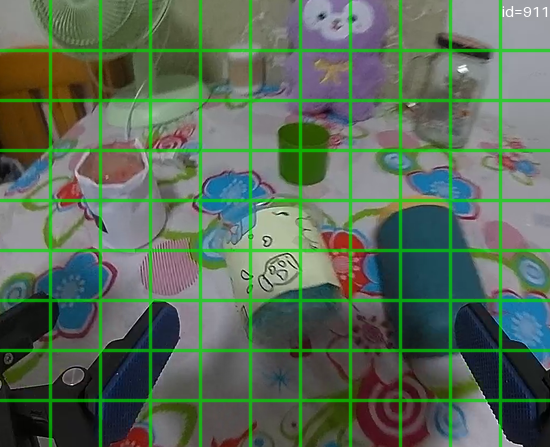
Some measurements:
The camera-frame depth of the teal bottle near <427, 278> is 18 cm.
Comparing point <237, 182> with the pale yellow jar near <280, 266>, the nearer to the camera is the pale yellow jar near <280, 266>.
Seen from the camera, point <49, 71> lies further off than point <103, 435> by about 48 cm.
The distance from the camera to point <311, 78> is 40 cm.
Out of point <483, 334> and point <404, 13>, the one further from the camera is point <404, 13>.
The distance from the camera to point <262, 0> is 43 cm.
